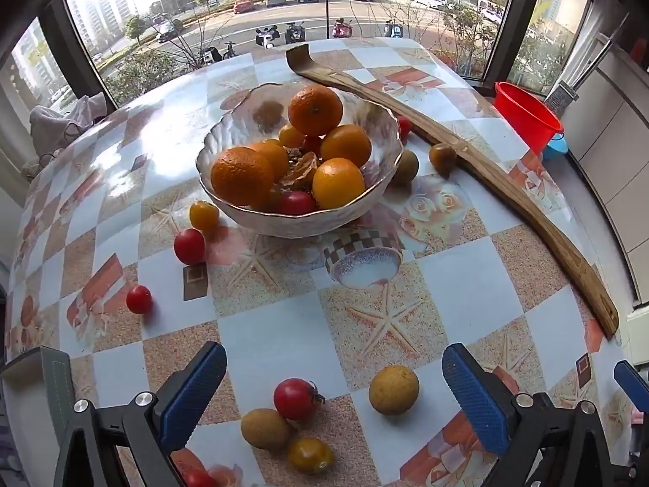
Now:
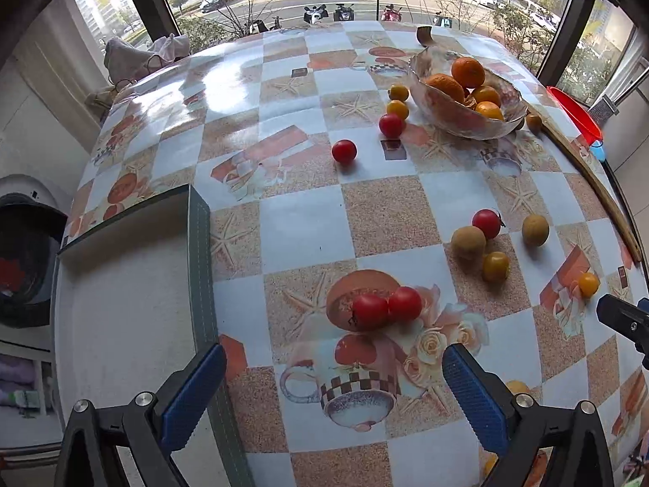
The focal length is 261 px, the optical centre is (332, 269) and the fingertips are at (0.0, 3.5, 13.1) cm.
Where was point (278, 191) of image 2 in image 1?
[102, 345]
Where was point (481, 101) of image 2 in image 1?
[327, 159]
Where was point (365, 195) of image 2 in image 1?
[162, 356]
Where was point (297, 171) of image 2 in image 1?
[113, 321]
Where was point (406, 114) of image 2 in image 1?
[216, 217]
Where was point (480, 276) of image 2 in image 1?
[291, 462]
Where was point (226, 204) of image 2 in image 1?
[76, 353]
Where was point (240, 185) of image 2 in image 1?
[81, 334]
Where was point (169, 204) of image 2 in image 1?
[33, 360]
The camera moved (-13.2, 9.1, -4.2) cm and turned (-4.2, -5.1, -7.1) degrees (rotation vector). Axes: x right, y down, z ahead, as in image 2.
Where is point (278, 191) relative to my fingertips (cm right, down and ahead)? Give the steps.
In image 1: (102, 345)
Lens distortion: too large to triangulate
Depth by eye ≈ 20.1 cm
Right of the camera ≈ -4.4 cm
Down from the camera ≈ -6.3 cm
From the fingertips = (right, down, depth) - fingertips = (-4.4, -6.3, 20.1) - (0.0, 3.5, 13.1) = (-4.4, -9.8, 7.0) cm
Between the fingers? no
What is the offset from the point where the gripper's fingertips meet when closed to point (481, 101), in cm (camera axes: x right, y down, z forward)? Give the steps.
In image 1: (327, 159)
Lens distortion: too large to triangulate
Depth by eye ≈ 19.6 cm
Right of the camera ≈ 15.5 cm
Down from the camera ≈ -17.4 cm
From the fingertips = (right, down, depth) - fingertips = (15.5, -17.4, 19.6) - (0.0, 3.5, 13.1) = (15.5, -20.9, 6.5) cm
Between the fingers? no
